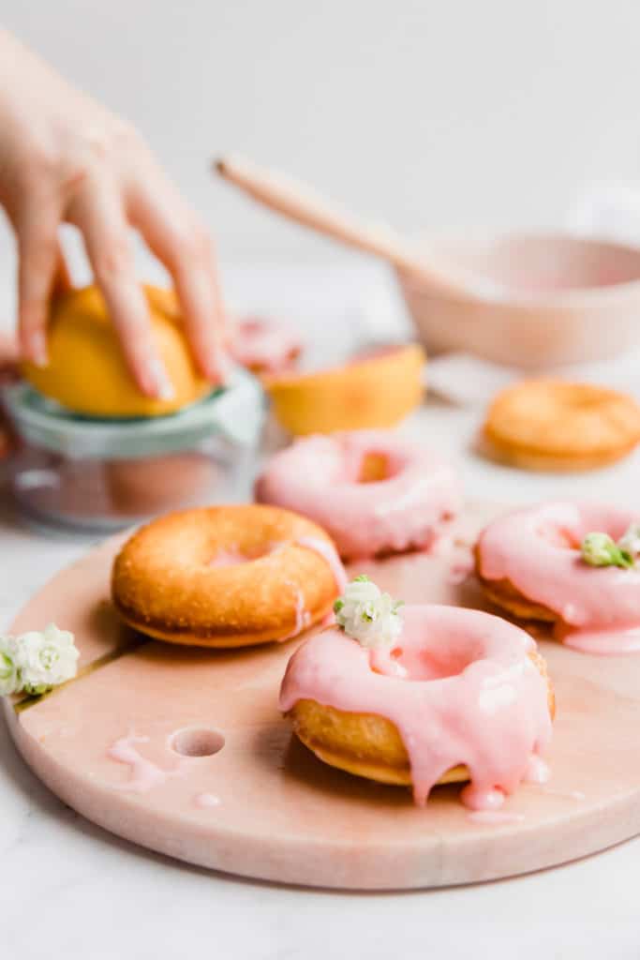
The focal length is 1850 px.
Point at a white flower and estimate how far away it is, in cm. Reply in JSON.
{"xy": [368, 614], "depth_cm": 56.0}
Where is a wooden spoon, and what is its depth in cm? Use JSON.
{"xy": [341, 224], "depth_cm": 85.6}
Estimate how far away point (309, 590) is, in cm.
61.5
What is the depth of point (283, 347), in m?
0.877
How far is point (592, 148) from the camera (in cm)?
118.0
